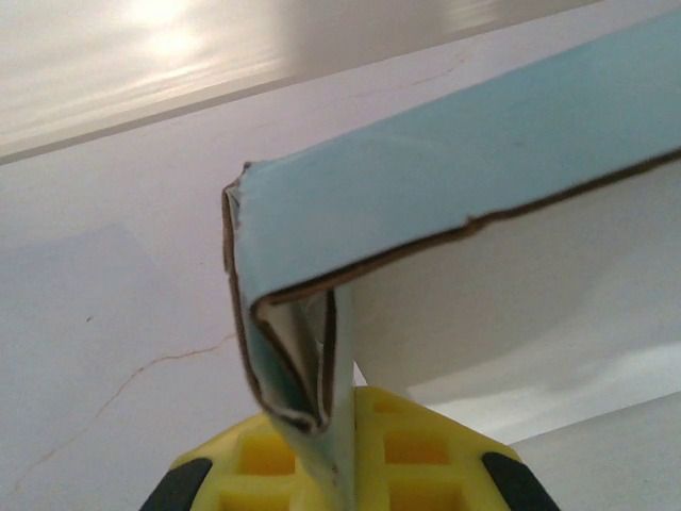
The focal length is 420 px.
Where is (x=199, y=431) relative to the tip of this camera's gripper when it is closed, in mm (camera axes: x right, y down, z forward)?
(-61, 39, 80)

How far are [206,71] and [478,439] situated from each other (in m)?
0.444

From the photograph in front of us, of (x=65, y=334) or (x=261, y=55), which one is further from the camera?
(x=261, y=55)

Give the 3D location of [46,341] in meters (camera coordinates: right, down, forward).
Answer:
(-0.165, 0.048, 0.232)

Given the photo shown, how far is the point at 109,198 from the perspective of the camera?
0.332 m

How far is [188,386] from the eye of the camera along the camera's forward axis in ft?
0.625

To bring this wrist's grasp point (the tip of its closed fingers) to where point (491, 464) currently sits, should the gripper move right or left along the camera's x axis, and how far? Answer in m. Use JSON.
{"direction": "right", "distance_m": 0.020}

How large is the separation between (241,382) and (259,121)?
0.252 meters

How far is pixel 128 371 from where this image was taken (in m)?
0.204

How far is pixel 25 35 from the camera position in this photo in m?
0.384

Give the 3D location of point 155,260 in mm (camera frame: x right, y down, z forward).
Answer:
(-116, 3, 261)

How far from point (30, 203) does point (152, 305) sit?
21.3 centimetres

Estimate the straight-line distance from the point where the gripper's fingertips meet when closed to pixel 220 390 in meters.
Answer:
0.110

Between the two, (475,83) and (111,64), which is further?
(111,64)

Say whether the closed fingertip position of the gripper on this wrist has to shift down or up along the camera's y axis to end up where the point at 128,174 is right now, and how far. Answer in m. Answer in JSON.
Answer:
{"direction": "up", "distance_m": 0.104}

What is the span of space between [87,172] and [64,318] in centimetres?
18.4

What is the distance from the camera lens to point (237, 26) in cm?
39.7

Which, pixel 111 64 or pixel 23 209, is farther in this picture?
pixel 111 64

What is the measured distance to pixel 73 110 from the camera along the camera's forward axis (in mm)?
433

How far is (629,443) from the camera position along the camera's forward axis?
0.449 feet

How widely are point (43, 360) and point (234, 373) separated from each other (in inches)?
4.57

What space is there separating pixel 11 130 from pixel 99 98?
0.348ft

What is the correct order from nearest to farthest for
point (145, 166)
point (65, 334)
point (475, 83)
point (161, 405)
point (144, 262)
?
point (161, 405) → point (65, 334) → point (144, 262) → point (475, 83) → point (145, 166)

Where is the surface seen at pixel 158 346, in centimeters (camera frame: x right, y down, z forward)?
(-9.3, 4.7, 21.1)

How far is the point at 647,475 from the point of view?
0.426 ft

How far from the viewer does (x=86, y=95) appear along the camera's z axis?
424mm

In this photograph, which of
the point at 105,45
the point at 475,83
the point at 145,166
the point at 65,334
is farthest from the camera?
the point at 105,45
